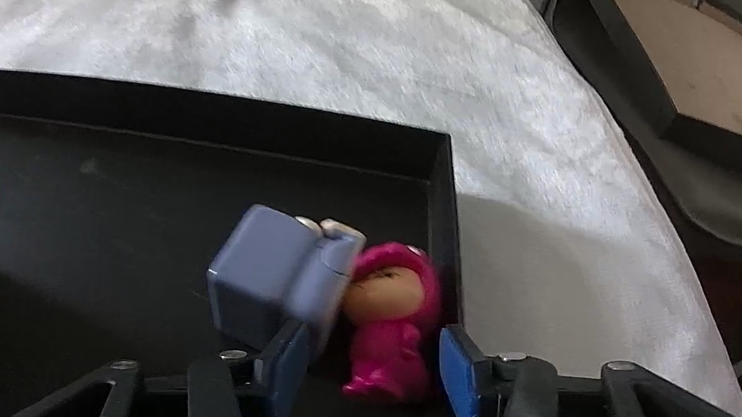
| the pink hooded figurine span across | 31 millimeters. |
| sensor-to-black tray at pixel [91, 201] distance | 219 millimeters. |
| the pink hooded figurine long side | 58 millimeters. |
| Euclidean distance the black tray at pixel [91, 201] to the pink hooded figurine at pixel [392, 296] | 155 millimeters. |
